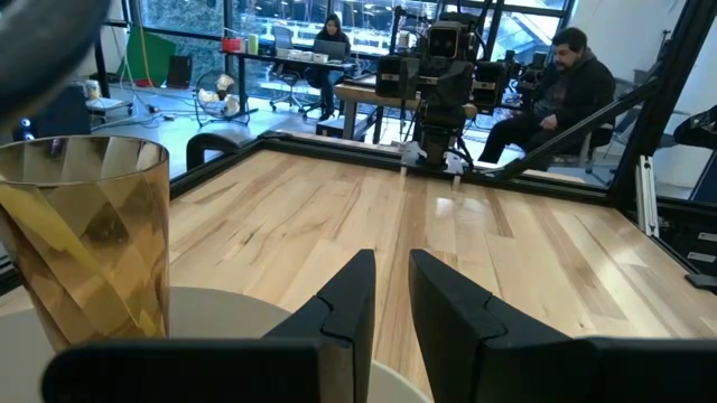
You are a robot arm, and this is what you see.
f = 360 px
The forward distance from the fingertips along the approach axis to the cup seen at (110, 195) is 0.072 m.
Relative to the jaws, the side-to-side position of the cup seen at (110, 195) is 0.135 m to the left.
